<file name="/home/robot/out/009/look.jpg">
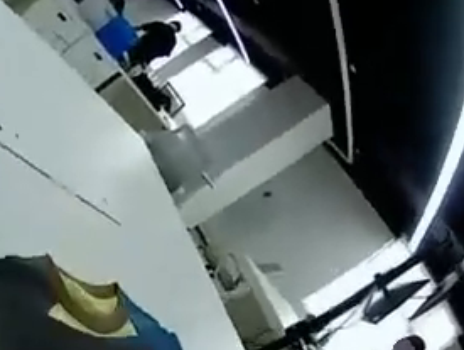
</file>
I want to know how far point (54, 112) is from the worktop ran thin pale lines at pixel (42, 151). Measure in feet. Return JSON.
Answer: {"result_ft": 0.6}
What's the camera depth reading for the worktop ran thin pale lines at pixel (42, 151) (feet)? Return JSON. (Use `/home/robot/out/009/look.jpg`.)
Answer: {"result_ft": 1.5}
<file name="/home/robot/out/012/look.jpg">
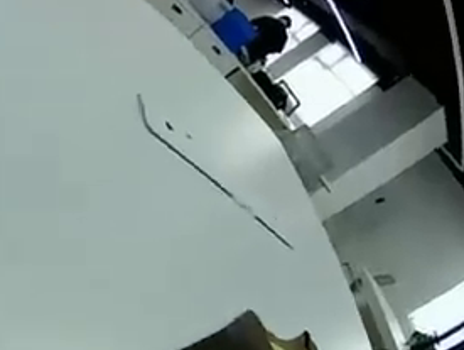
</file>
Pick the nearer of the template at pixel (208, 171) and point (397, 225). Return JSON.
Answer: {"result": "template at pixel (208, 171)"}
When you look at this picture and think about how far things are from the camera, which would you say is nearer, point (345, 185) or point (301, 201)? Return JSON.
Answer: {"result": "point (301, 201)"}
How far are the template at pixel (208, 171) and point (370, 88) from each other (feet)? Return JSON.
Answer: {"result_ft": 18.5}
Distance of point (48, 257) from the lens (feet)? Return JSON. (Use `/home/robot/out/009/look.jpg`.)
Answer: {"result_ft": 1.0}
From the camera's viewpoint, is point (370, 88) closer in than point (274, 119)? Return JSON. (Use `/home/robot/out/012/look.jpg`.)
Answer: {"result": false}
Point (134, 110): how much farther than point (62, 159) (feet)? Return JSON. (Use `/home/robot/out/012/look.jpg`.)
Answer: {"result_ft": 0.4}
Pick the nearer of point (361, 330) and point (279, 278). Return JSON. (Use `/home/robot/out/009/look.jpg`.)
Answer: {"result": "point (361, 330)"}
